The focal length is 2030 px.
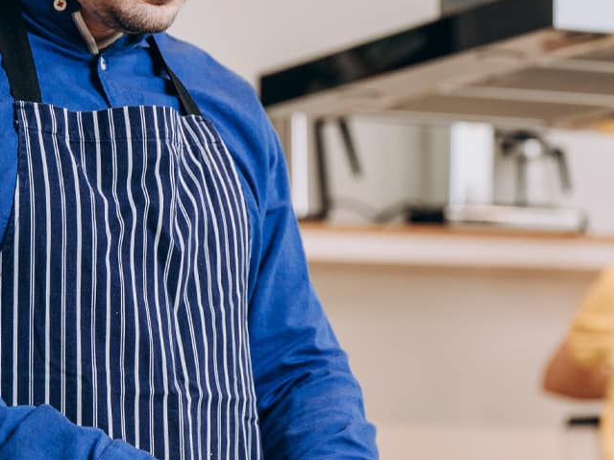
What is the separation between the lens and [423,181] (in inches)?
178

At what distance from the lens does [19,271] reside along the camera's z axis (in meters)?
1.46

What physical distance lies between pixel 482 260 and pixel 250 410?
279cm

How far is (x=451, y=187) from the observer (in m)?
4.39

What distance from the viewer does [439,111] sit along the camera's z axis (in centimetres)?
332

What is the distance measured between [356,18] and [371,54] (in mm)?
1652

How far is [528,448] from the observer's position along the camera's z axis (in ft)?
15.3

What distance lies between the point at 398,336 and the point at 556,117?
1.28 meters

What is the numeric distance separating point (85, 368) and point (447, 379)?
10.5 ft

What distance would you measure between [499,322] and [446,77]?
1.80 m

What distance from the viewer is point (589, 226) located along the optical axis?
15.5ft

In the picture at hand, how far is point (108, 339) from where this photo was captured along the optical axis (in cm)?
147

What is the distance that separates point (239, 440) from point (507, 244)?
9.39 feet

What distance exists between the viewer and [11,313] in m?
1.46

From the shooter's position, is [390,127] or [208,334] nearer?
[208,334]

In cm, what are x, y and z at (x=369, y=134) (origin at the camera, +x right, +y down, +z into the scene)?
(14, -21, 457)

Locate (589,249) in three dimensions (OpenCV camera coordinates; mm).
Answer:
(611, 41, 4501)

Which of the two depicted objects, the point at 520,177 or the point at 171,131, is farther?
the point at 520,177

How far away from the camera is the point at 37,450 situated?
1255 mm

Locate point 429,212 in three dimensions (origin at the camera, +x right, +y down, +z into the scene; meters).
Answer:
(0.26, -0.04, 4.34)
